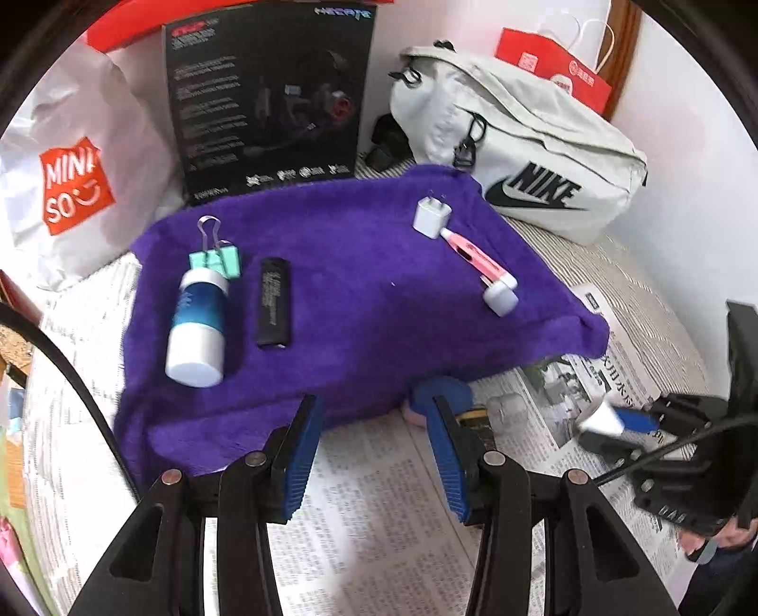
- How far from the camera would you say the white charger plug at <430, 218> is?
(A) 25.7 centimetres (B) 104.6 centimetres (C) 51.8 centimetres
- (A) 25.7 centimetres
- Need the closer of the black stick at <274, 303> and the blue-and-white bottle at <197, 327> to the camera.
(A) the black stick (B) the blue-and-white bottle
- (B) the blue-and-white bottle
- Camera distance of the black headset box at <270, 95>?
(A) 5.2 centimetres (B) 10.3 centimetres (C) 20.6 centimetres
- (C) 20.6 centimetres
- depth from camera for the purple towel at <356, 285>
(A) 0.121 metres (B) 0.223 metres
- (B) 0.223 metres
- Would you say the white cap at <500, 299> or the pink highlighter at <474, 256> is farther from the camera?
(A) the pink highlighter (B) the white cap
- (A) the pink highlighter
